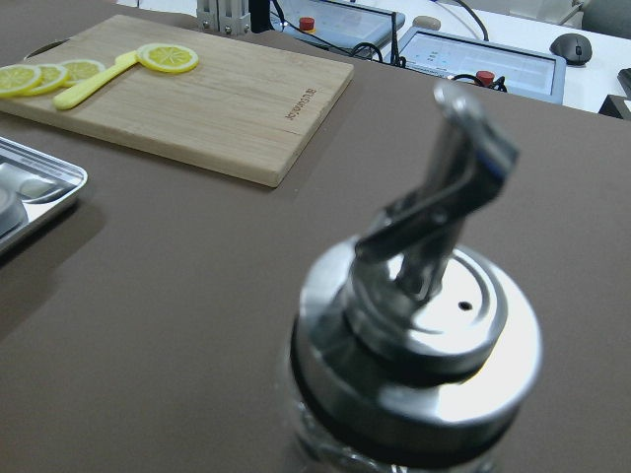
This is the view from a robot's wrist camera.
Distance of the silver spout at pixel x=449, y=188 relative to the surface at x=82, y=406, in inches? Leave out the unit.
9.4
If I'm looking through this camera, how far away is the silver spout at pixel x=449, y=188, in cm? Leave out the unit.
7.9
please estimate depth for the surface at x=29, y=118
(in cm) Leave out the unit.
43.0
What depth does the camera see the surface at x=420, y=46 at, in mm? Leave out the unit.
841
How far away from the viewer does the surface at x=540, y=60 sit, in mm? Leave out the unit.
827
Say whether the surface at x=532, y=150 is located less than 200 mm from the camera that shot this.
No.
